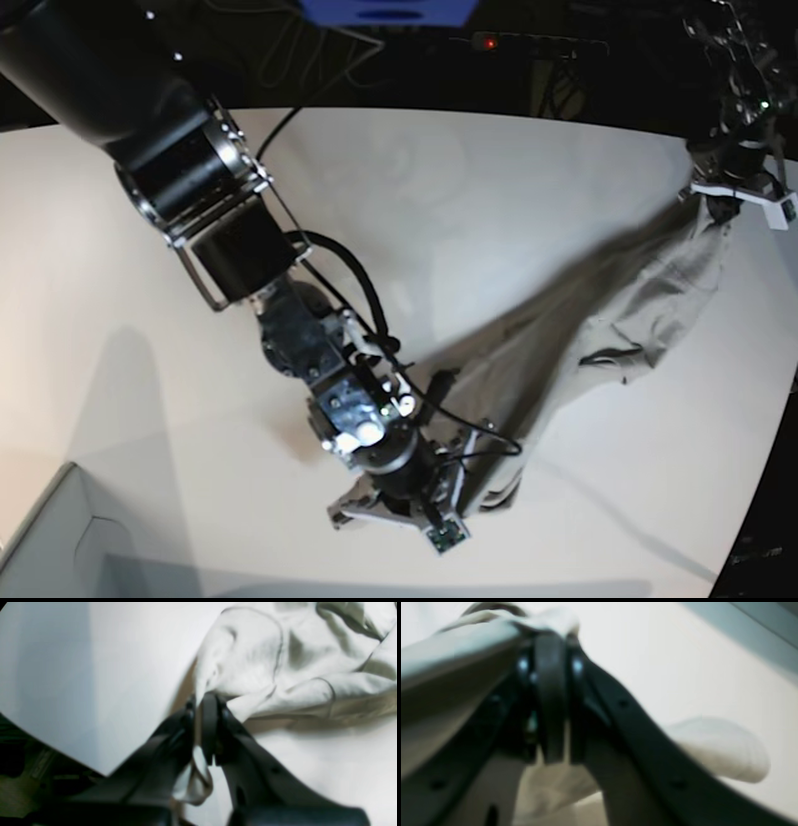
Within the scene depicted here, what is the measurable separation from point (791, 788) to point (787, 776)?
0.012 meters

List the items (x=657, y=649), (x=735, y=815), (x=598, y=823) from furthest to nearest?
(x=657, y=649) → (x=598, y=823) → (x=735, y=815)

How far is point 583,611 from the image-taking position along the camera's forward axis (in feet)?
1.134

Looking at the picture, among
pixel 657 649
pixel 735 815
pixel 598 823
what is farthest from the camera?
pixel 657 649

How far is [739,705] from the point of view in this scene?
0.391 m

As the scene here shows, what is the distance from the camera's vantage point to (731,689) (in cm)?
39.4

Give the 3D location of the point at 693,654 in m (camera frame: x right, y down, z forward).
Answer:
(0.116, -0.075, 0.390)

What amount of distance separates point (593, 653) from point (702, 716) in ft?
0.470

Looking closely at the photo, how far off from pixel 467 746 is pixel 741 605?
48.5 centimetres

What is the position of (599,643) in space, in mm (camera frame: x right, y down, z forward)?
(-1, -80, 339)

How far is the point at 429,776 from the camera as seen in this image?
5.9cm

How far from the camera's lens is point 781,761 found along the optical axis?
0.385 meters

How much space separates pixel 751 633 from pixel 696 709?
174 millimetres

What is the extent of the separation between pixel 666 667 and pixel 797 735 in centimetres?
18.7

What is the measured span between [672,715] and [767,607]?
274 mm

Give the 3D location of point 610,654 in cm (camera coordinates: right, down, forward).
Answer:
(1.1, -6.7, 34.0)

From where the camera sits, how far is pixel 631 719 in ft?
0.258

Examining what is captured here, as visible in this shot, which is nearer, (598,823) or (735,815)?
(735,815)

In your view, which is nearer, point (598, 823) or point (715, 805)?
point (715, 805)

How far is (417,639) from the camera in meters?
0.260

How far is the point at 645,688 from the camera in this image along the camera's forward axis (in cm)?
34.3

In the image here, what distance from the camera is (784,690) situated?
432 millimetres
